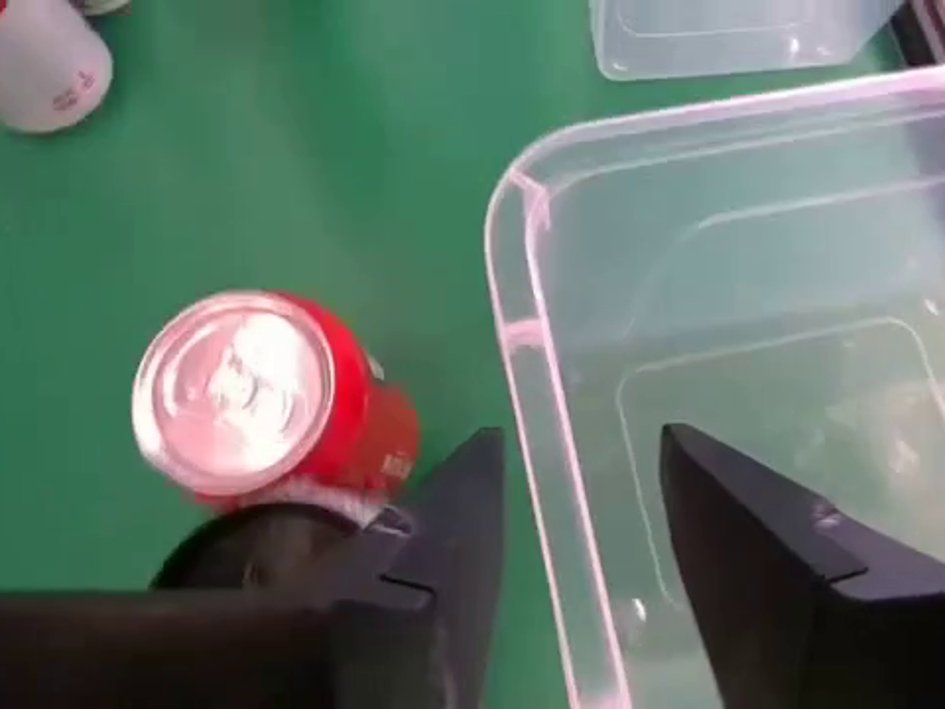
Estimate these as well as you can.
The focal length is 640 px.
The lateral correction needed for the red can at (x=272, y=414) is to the left.
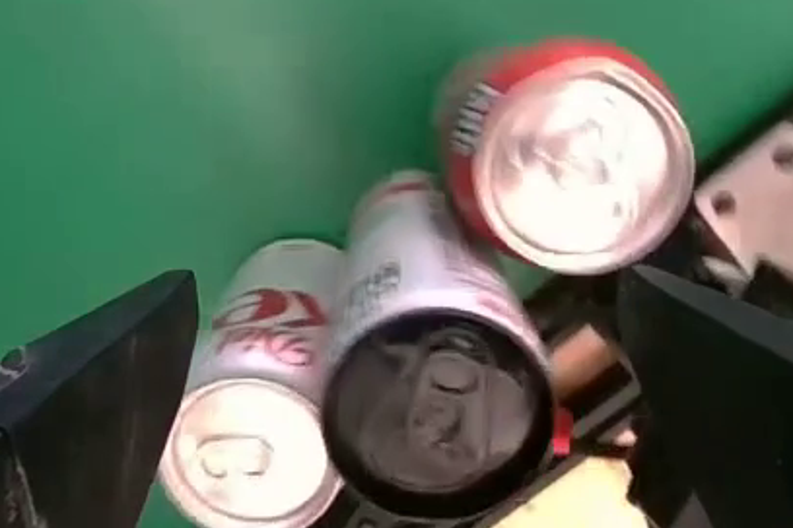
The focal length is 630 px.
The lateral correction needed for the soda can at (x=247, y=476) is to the left.
